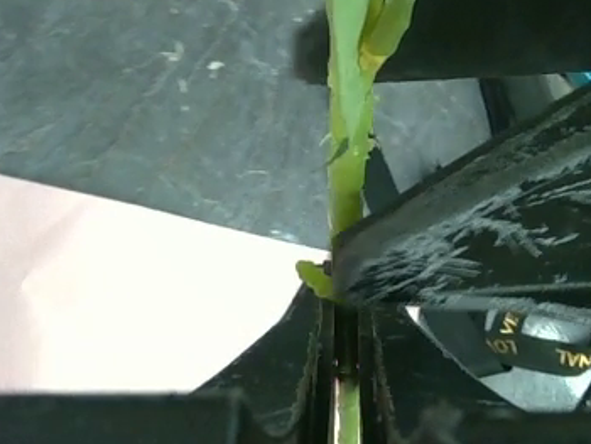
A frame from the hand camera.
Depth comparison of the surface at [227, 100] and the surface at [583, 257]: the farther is the surface at [227, 100].
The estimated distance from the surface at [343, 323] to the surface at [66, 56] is 29.3 centimetres.
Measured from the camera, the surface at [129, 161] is 36.2 centimetres away.
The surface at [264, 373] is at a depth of 8.7 centimetres.
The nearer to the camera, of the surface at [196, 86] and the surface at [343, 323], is the surface at [343, 323].
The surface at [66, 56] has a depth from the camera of 35.2 centimetres.
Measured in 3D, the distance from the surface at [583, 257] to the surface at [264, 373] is 5.0 centimetres.
